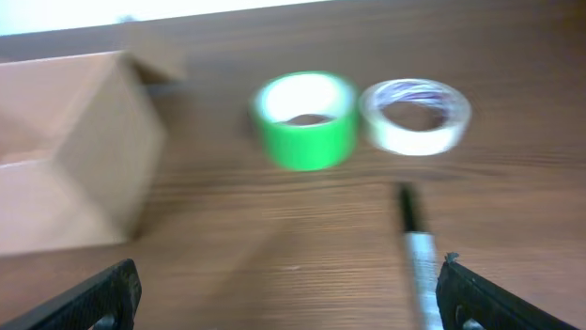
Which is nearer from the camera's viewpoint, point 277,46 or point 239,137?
point 239,137

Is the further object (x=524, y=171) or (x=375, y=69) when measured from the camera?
(x=375, y=69)

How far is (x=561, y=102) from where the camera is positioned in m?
0.32

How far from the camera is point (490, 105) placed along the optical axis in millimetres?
328

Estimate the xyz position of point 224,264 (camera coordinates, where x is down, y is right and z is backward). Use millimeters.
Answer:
(76, -52, -232)

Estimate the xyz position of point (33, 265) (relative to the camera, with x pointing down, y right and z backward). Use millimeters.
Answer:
(81, -210, -242)

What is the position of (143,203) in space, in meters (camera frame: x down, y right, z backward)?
(0.035, -0.137, -0.276)

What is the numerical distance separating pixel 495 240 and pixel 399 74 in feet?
0.74

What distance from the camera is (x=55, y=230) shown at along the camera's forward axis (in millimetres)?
231

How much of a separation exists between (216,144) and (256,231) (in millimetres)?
117

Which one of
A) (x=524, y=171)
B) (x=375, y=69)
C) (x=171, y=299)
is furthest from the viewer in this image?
(x=375, y=69)

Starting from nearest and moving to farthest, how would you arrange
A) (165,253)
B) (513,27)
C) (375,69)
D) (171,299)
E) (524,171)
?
1. (171,299)
2. (165,253)
3. (524,171)
4. (375,69)
5. (513,27)

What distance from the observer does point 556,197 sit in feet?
0.81

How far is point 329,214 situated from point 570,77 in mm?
335

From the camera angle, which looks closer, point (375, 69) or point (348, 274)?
point (348, 274)

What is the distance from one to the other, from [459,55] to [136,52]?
18.66 inches

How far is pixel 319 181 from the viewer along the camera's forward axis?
27.7cm

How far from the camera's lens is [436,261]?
0.22m

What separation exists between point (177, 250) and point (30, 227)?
4.33 inches

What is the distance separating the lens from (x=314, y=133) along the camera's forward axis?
0.828 ft

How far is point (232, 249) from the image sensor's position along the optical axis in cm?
23.9

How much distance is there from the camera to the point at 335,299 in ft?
0.69

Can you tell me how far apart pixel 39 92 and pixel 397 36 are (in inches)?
17.38
